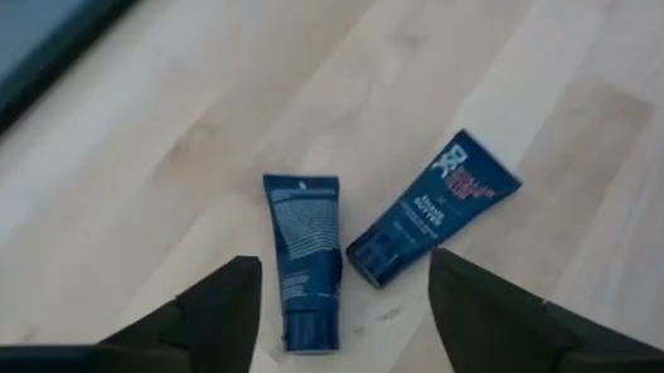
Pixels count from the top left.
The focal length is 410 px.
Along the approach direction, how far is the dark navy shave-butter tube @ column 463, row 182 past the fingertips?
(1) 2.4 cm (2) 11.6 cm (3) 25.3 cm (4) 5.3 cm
2
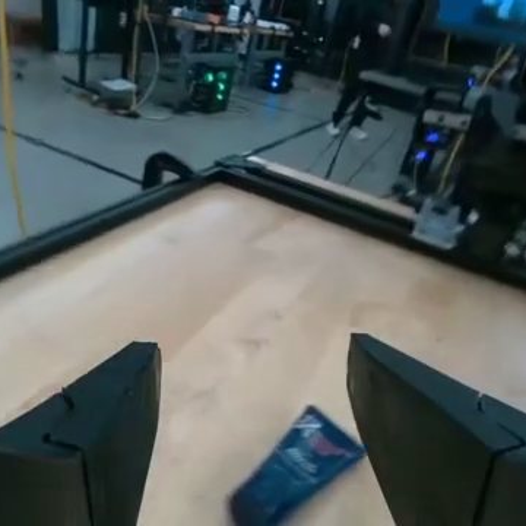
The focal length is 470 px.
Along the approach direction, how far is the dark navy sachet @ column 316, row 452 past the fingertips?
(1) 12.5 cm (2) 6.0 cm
1
